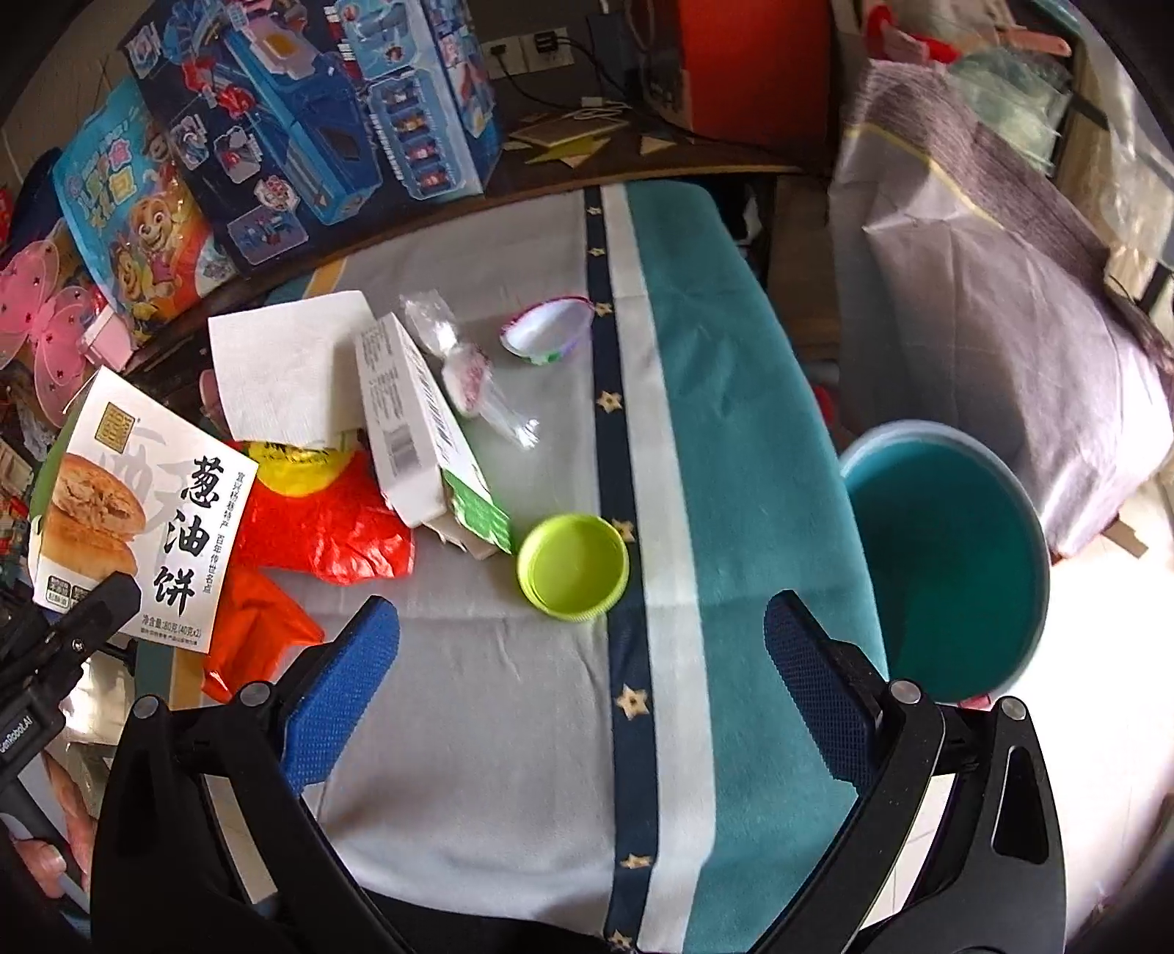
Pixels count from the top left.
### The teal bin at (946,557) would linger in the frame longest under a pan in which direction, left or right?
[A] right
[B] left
[A]

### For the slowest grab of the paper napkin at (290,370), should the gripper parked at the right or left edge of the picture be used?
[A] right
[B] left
[A]

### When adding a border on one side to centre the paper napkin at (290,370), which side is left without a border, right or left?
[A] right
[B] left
[A]

